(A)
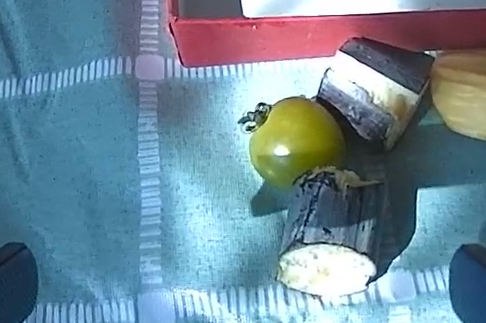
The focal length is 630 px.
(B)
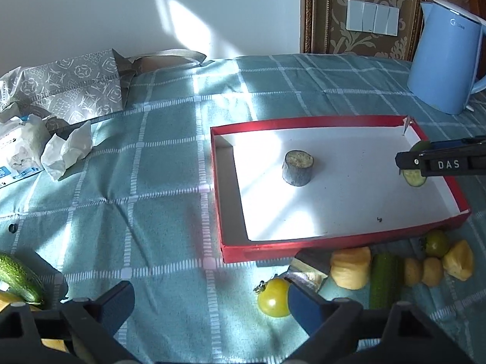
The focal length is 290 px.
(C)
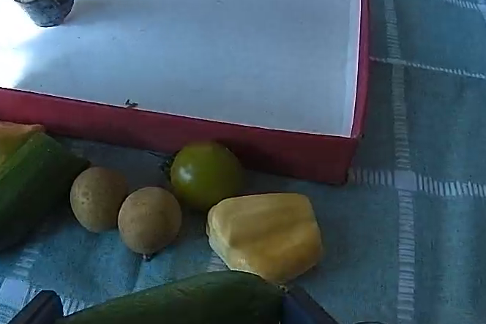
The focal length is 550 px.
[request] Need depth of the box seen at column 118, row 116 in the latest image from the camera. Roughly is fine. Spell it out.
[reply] twenty-seven centimetres
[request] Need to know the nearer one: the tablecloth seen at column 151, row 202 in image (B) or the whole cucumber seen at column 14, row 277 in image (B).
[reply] the whole cucumber
